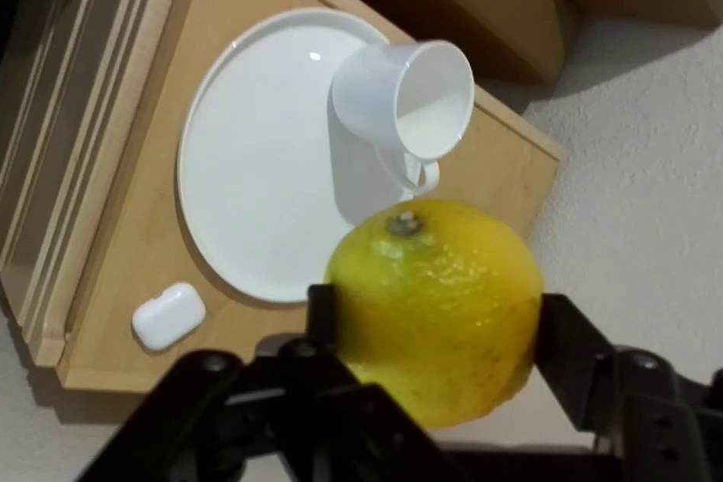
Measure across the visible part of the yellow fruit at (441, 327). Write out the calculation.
Physical size ≈ 6.1 cm
Endpoints: (421, 200), (456, 422)
Size in the image = sqrt((456 - 421)^2 + (422 - 200)^2) = 225 px
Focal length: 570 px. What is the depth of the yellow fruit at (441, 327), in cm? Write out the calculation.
Depth = focal length * physical size / size in the image = 570 * 6.1 / 225 = 15.5 cm
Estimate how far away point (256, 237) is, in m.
0.532
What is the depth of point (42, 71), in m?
0.678
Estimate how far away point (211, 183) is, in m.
0.491
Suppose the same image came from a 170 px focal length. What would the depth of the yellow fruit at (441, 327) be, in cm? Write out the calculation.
Depth = focal length * physical size / size in the image = 170 * 6.1 / 225 = 4.6 cm
